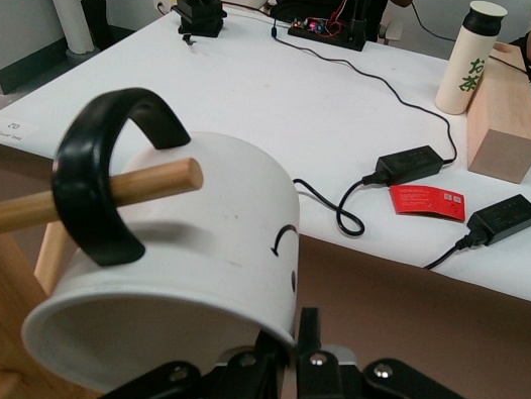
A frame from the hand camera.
Prompt: A vertical partition drawn in the image halfway between the bottle near (482, 22) and the black handle splits the picture in two. Which part holds the bottle near (482, 22): right or left?
a. right b. left
Response: a. right

Prompt: Suppose the black handle gets bumped rightward in the photo. Does that move it toward the centre?
a. yes b. no
Response: a. yes

Prompt: If the true camera distance of the black handle were mistakenly recorded as the distance of the bottle near (482, 22), would the recorded value for the bottle near (482, 22) be too low or too high?
a. too high b. too low
Response: b. too low

Prompt: If the gripper traveled in a straight line from the camera to each object, which trip would be longer, the black handle or the bottle near (482, 22)?
a. the bottle b. the black handle
Response: a. the bottle

